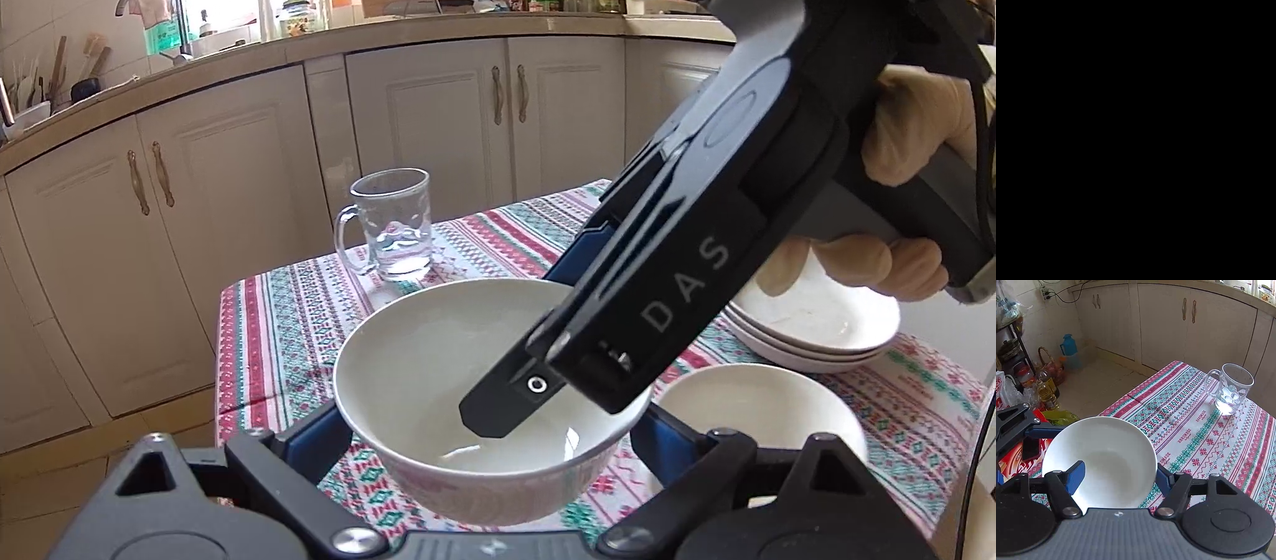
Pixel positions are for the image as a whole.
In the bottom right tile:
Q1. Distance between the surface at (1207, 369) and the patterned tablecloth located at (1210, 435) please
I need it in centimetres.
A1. Looks like 75.1 cm.

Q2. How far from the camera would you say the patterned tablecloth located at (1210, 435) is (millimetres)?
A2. The camera is 305 mm from the patterned tablecloth located at (1210, 435).

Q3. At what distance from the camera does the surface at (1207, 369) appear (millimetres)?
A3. That's 902 mm.

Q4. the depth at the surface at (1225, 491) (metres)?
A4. 0.075 m, roughly.

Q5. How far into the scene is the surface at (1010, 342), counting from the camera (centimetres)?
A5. Approximately 89.7 cm.

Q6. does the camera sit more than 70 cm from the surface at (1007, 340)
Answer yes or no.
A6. Yes

